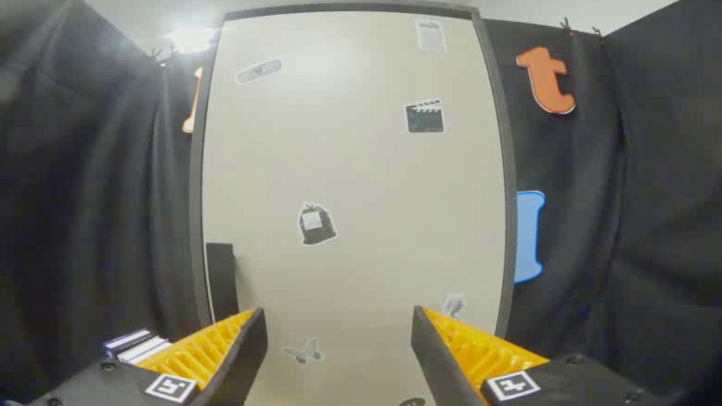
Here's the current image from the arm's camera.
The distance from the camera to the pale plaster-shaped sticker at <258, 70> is 30.8 centimeters.
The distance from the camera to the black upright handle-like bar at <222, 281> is 28.1 centimeters.
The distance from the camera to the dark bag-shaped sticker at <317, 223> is 30.6 centimeters.
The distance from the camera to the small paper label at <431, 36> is 31.6 centimeters.
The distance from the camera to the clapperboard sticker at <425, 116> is 31.3 centimeters.
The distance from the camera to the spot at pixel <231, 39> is 30.7 centimeters.
